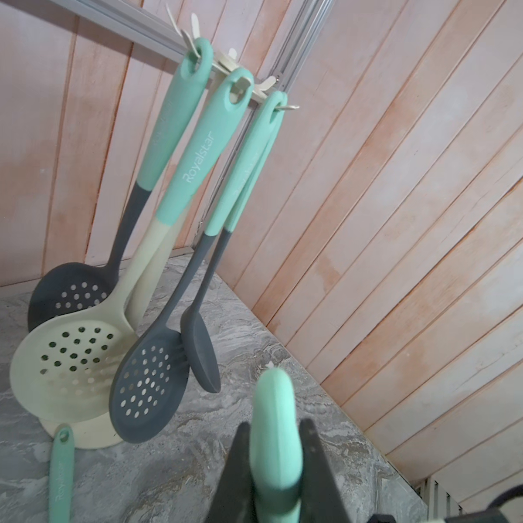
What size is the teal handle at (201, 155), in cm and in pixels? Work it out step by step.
Physical size ≈ 10.8 cm
Endpoints: (169, 225), (243, 68)
Apparent size = sqrt((243 - 169)^2 + (225 - 68)^2) = 174 px
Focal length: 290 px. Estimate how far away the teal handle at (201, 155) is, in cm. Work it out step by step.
Distance from the camera = focal length * physical size / apparent size = 290 * 10.8 / 174 = 18.0 cm
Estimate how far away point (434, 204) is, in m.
0.520
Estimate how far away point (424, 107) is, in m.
0.495
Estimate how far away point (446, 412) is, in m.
0.582
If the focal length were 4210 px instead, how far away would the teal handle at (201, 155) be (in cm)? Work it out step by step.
Distance from the camera = focal length * physical size / apparent size = 4210 * 10.8 / 174 = 261.3 cm
